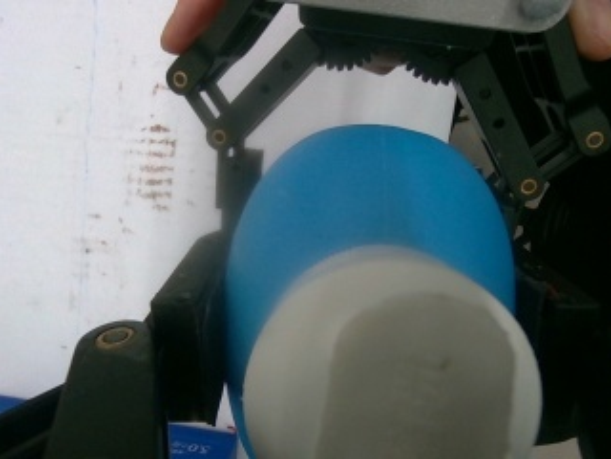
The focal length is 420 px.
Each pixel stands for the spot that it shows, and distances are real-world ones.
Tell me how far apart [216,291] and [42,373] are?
0.399 metres

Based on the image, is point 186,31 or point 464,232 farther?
point 186,31

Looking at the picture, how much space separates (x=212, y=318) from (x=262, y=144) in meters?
0.283

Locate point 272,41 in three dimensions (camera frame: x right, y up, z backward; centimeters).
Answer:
(-2.7, 15.4, -33.8)

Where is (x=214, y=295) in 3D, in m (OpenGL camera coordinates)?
(-0.017, -0.013, -0.080)

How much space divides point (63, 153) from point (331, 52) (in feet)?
1.036

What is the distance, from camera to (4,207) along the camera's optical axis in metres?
0.369

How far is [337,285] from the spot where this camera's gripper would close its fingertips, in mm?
57

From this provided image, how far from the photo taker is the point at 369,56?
12.8 cm

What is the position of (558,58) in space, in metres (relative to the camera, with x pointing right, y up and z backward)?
(0.075, 0.051, -0.122)

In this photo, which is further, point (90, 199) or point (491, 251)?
point (90, 199)

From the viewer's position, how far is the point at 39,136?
1.179 feet

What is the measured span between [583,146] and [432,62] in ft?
0.186

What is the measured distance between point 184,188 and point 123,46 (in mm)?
127

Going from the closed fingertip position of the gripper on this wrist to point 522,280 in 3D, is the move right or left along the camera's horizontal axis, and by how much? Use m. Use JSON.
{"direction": "right", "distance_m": 0.031}

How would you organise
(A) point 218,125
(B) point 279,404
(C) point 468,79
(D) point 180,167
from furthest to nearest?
(D) point 180,167 > (A) point 218,125 > (C) point 468,79 > (B) point 279,404

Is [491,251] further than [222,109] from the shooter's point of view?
No

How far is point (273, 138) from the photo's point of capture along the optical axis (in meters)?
0.346

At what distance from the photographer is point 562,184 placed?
1.659 feet

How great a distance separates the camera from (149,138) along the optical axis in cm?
35.3

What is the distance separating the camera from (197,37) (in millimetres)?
137

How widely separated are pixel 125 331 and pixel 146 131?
315 millimetres

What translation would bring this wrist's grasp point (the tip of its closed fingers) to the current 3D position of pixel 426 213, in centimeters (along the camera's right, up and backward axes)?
(1.0, 1.0, 4.3)

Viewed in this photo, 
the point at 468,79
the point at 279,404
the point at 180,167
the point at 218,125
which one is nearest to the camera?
the point at 279,404

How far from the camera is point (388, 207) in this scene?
0.070 metres

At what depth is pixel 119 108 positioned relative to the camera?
0.352 metres

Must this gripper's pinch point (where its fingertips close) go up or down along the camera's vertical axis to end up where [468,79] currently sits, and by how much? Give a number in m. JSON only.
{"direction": "up", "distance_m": 0.053}
